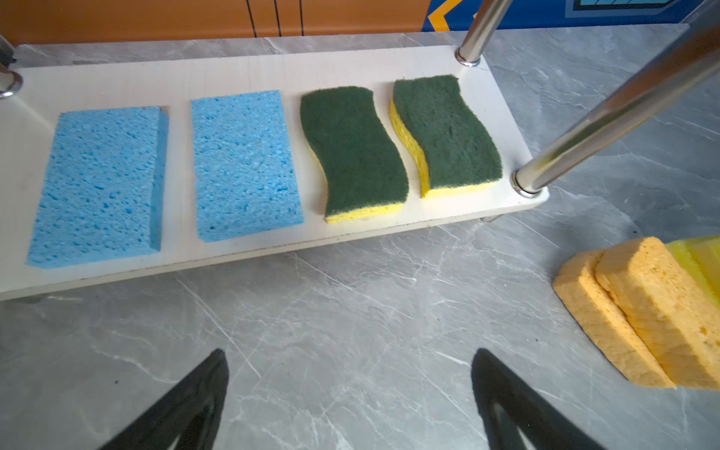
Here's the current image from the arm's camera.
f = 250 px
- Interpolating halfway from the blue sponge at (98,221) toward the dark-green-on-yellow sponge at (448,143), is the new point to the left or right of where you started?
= right
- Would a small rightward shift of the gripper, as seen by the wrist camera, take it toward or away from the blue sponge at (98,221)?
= away from
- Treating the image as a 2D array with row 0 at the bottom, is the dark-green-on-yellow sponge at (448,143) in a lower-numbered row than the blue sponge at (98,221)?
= no
